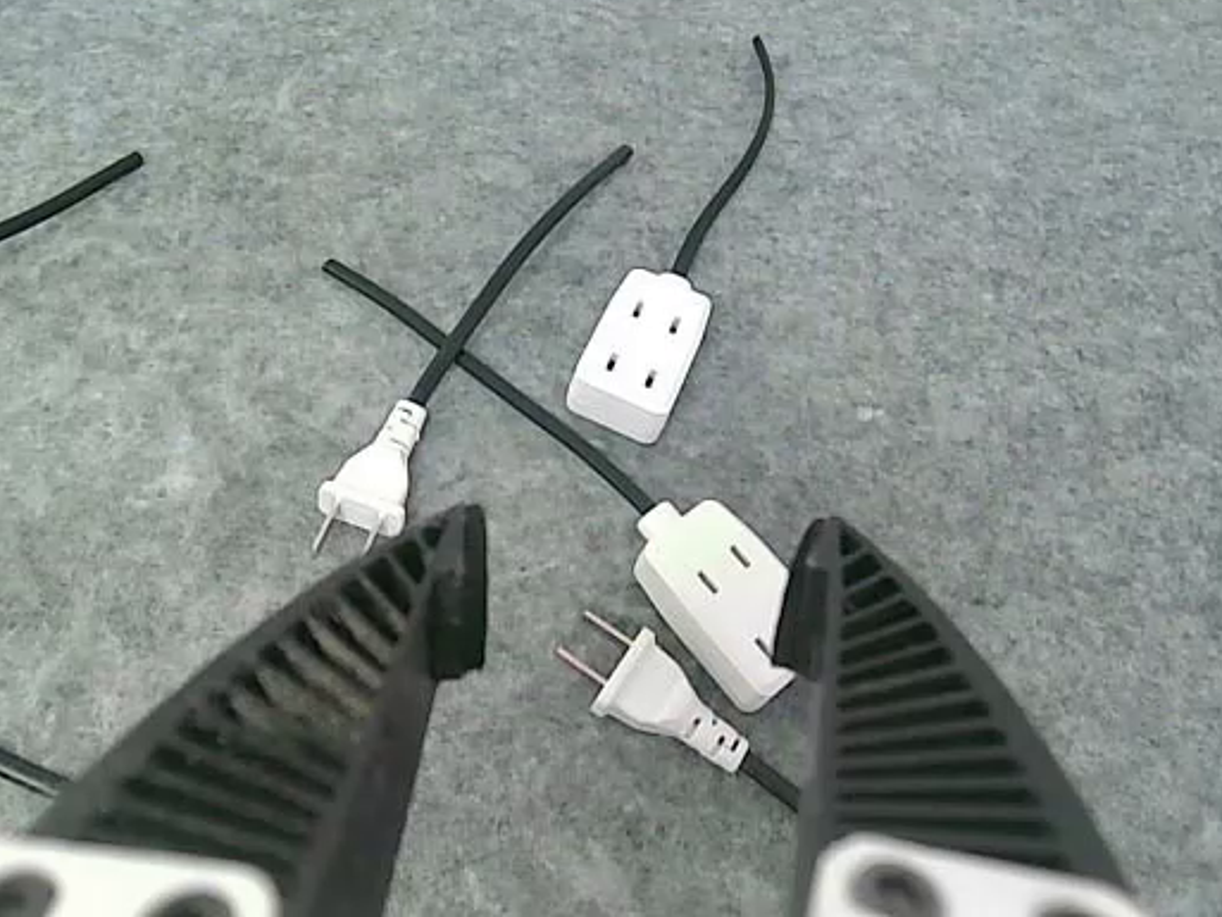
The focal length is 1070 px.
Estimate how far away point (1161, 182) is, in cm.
39.9
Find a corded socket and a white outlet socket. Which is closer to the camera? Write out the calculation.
Corded socket: pixel (641, 353), depth: about 30.9 cm
White outlet socket: pixel (713, 599), depth: about 27.4 cm
Depths: 27.4 < 30.9
Answer: white outlet socket
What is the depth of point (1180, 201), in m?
0.40
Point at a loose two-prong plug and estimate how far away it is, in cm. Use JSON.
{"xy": [627, 675], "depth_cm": 26.8}
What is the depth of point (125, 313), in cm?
32.1
